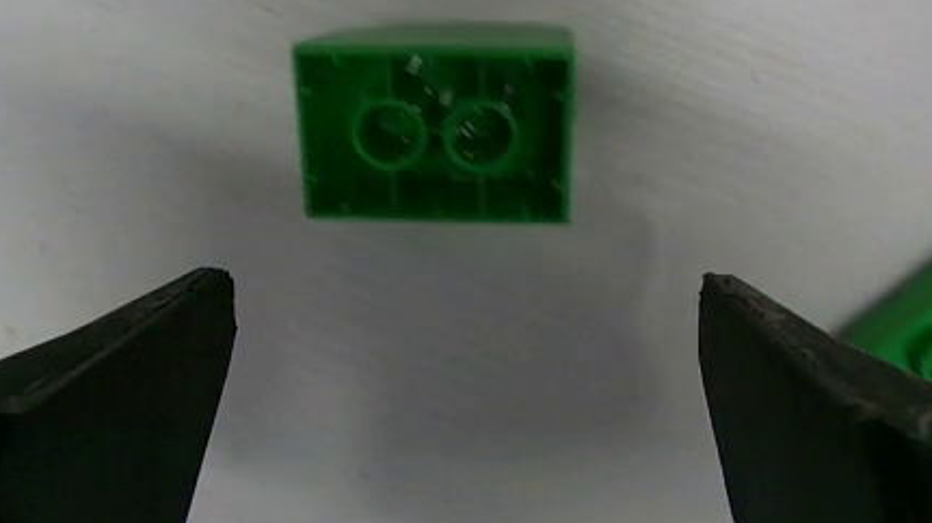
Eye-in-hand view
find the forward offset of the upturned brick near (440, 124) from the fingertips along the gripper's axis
2.2 cm

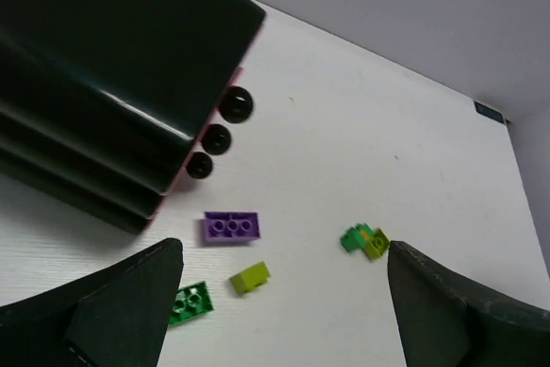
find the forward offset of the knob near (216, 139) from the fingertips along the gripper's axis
18.5 cm

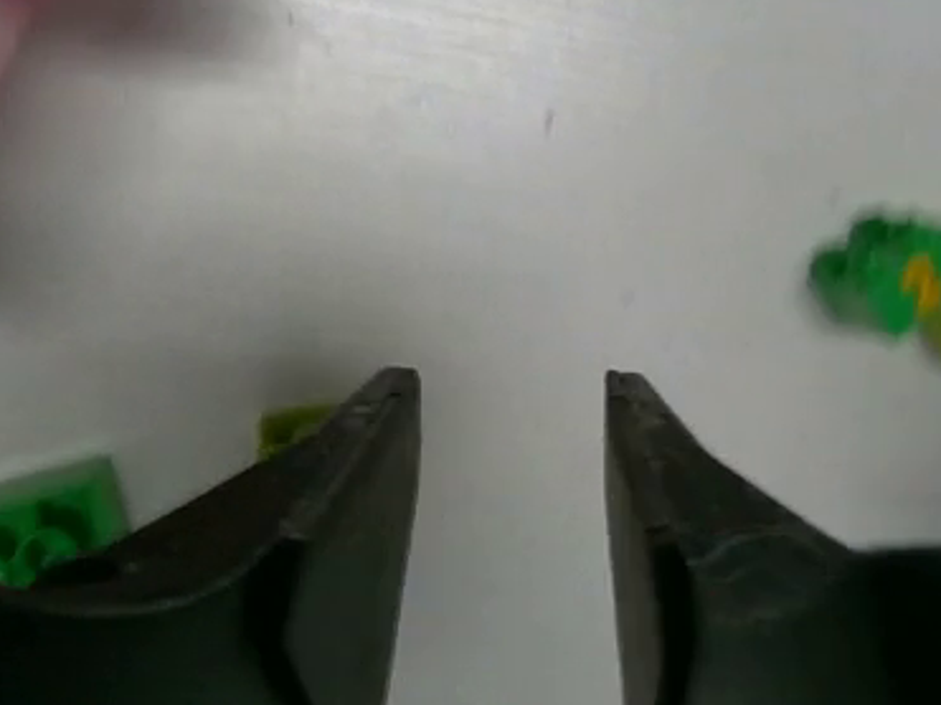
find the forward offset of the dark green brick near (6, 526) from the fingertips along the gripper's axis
2.2 cm

